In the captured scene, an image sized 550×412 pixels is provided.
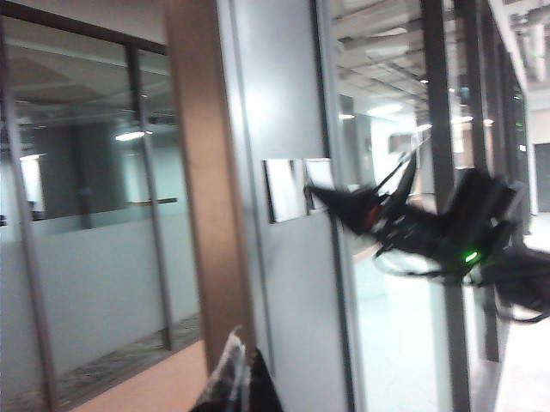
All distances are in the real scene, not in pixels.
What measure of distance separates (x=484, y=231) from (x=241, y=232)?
0.949 feet

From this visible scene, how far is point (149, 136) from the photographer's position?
11.202 ft

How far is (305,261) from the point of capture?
0.66m

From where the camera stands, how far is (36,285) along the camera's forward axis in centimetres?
262.7

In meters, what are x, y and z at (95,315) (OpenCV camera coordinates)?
(-1.412, 0.822, 2.970)

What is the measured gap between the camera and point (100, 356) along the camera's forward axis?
9.825ft

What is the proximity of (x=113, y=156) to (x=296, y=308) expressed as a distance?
2975mm

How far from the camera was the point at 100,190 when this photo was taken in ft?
10.09

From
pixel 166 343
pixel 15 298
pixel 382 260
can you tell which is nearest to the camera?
pixel 382 260

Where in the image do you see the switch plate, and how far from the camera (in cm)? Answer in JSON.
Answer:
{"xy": [296, 187], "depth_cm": 63.6}

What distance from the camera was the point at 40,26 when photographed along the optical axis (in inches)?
109.08

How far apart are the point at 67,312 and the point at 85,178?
0.99 m

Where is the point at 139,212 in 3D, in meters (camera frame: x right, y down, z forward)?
(-1.213, 0.046, 3.325)

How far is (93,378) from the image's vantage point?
9.631 ft

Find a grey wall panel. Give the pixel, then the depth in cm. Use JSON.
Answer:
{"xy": [288, 283], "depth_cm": 60.0}

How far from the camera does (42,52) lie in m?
2.78

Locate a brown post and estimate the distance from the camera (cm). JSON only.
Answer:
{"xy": [202, 172], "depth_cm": 53.6}

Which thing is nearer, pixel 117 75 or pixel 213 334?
pixel 213 334

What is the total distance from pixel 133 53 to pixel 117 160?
948 mm

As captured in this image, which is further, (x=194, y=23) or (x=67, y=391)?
(x=67, y=391)
